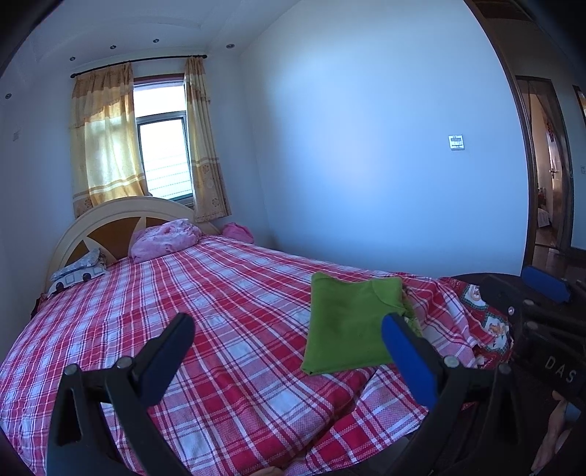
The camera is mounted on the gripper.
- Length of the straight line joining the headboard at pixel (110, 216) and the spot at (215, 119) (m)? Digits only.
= 1.45
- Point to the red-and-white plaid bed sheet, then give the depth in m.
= (227, 300), 0.64 meters
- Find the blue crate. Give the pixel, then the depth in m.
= Can't see any blue crate
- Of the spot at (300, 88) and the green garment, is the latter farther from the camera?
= No
